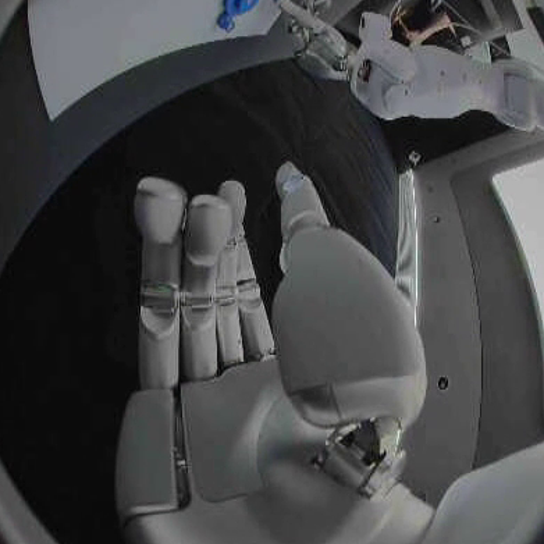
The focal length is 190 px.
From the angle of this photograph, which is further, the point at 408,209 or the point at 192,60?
the point at 408,209

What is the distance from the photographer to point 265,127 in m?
0.79

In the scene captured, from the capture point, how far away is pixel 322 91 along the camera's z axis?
1.16 m

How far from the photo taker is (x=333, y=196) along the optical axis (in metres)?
1.14

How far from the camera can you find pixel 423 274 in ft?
5.87

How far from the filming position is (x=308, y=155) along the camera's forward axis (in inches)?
38.95

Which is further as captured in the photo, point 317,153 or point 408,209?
point 408,209

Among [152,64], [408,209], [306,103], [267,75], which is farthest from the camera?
[408,209]

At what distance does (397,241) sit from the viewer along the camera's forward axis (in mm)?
2331

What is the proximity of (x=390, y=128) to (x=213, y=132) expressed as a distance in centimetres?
316.4

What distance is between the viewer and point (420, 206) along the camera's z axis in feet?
7.43

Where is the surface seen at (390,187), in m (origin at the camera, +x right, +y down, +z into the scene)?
(1.714, -0.952, 2.261)

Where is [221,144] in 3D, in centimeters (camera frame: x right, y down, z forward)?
(-20.2, -40.3, 65.6)

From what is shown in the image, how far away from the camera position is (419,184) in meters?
2.47

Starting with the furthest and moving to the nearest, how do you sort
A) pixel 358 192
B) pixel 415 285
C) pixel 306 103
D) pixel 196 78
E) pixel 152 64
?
pixel 415 285, pixel 358 192, pixel 306 103, pixel 196 78, pixel 152 64

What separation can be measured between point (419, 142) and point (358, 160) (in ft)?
7.08

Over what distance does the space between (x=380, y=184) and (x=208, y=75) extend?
223.3 cm

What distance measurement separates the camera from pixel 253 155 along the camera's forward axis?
29.60 inches

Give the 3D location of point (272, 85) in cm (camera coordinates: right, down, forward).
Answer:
(-0.4, -81.7, 82.2)

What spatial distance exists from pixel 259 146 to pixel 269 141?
7.3cm

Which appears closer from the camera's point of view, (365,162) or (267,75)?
(267,75)

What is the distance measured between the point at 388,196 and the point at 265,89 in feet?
7.01

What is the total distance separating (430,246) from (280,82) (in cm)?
228.3
